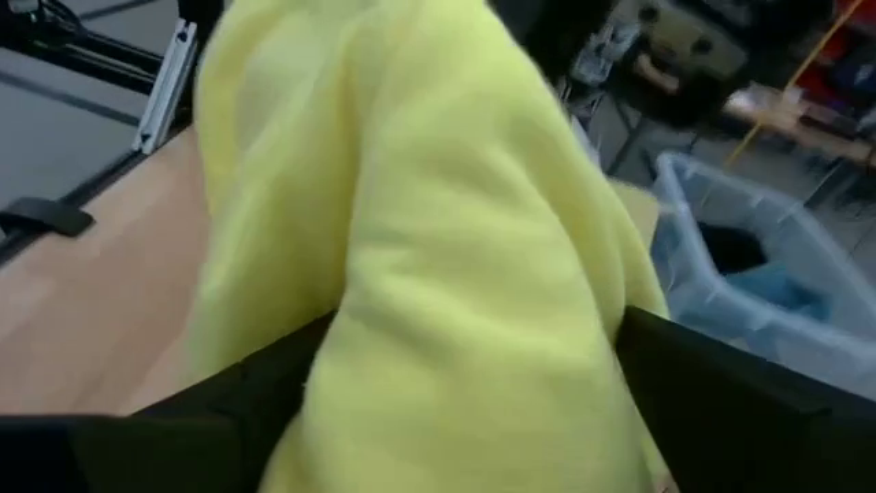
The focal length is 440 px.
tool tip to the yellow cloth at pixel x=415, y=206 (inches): 1.8
